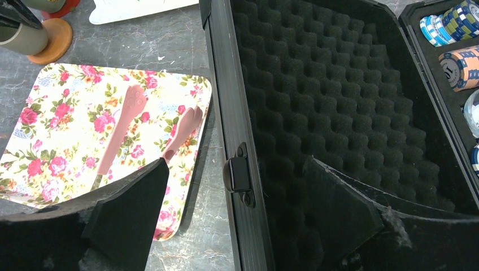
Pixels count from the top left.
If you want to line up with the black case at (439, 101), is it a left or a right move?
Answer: right
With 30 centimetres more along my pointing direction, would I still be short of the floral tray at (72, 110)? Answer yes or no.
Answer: no
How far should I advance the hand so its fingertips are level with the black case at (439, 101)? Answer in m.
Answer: 0.089 metres
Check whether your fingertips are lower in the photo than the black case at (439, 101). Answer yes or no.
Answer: yes
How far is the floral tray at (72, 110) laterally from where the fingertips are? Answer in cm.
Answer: 25.2 centimetres to the left
